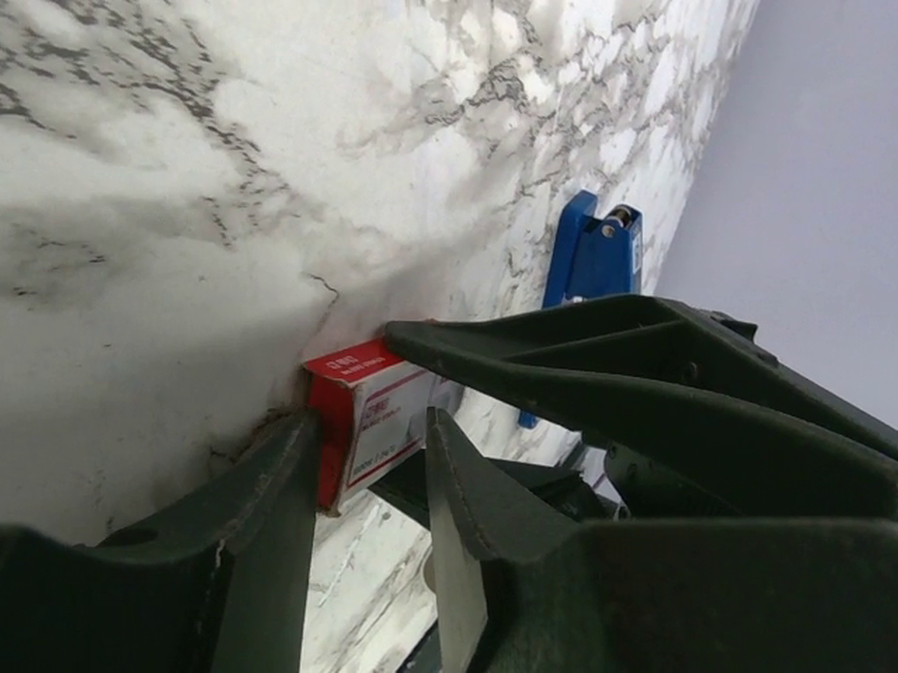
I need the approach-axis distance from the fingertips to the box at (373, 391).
8 mm more.
